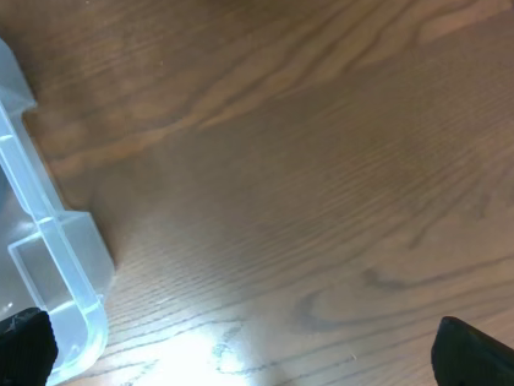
1. Side offset from my fingertips to the container @ 36,259, in cm? Use a full sentence.
The horizontal offset in the image from the tool tip to the container @ 36,259 is 17.6 centimeters to the left.
2. The container @ 36,259 — depth, in cm? Use a full sentence.
Seen from the camera, the container @ 36,259 lies at a depth of 34.3 centimeters.
